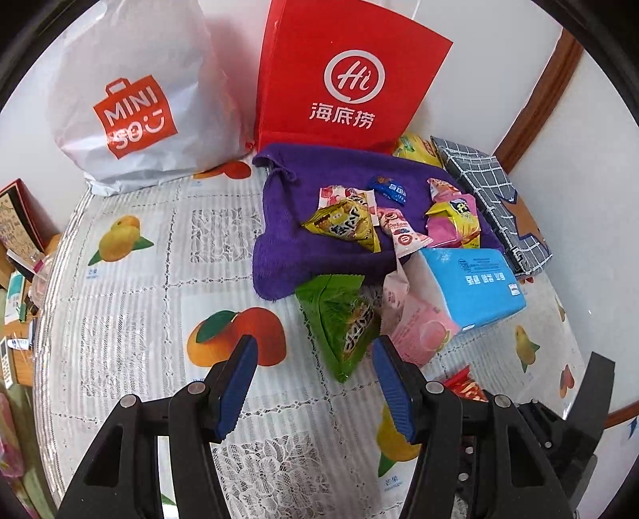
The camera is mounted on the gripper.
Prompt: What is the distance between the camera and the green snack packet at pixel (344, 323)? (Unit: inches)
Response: 7.1 in

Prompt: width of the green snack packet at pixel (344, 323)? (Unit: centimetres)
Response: 5.9 cm

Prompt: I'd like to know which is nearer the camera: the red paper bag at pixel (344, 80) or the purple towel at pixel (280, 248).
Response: the purple towel

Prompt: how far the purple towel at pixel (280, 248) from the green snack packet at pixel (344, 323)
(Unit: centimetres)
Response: 8.0 cm

